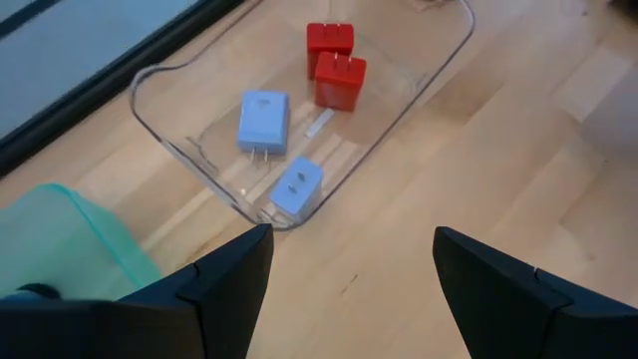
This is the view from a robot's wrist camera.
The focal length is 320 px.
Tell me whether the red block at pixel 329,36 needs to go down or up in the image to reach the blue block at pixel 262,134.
down
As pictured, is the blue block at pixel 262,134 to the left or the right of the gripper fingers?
left
